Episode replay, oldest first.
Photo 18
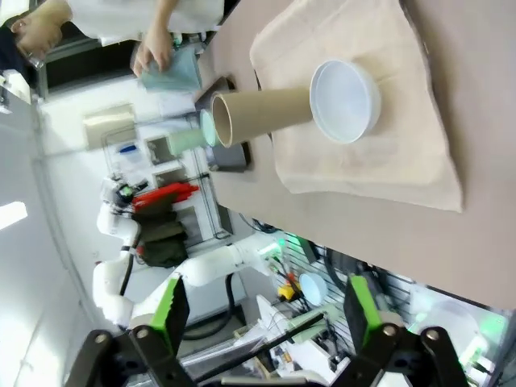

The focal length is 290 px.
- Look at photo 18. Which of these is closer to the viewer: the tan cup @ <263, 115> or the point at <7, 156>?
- the tan cup @ <263, 115>
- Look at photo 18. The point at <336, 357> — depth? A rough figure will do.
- approx. 872 millimeters
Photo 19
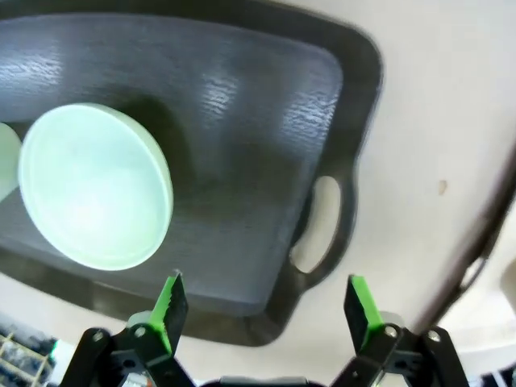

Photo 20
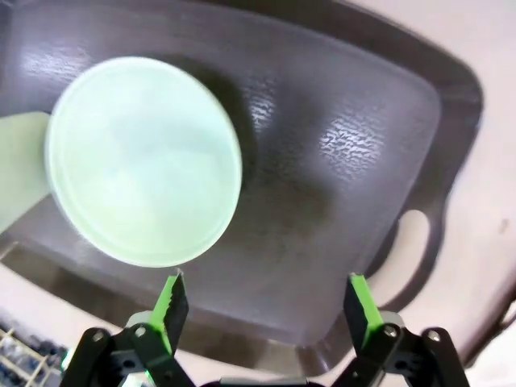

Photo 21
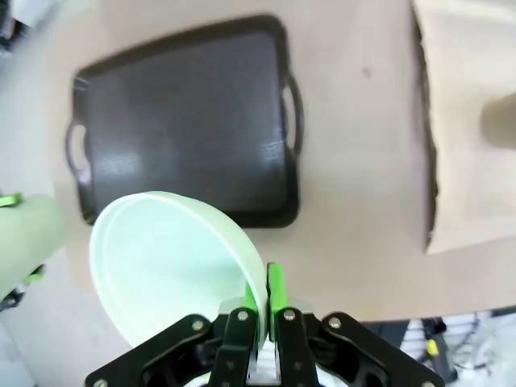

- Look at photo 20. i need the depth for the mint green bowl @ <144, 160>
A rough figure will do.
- approx. 182 millimeters
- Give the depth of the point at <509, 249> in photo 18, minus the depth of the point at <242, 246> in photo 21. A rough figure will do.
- 111 millimeters
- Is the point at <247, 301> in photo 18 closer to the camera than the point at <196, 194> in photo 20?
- no
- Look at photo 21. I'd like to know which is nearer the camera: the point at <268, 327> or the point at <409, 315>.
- the point at <268, 327>
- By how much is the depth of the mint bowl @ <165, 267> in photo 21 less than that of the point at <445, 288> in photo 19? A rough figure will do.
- 102 millimeters
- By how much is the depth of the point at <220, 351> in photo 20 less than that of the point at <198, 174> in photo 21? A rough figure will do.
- 178 millimeters
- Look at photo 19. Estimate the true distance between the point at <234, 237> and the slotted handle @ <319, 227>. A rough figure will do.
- approx. 68 millimeters
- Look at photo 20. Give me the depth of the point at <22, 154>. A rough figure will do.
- approx. 139 millimeters
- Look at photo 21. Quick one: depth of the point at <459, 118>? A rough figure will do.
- approx. 314 millimeters
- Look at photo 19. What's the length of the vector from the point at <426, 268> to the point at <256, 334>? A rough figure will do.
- approx. 186 millimeters
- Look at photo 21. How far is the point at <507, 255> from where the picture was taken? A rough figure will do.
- approx. 331 millimeters
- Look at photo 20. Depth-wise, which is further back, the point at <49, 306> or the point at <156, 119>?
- the point at <49, 306>
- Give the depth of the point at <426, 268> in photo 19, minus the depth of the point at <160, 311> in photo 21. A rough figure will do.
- 82 millimeters
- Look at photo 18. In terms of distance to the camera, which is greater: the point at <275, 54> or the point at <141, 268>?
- the point at <141, 268>
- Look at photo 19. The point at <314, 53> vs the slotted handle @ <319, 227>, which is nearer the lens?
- the point at <314, 53>
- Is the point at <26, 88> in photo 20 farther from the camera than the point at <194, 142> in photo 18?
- no
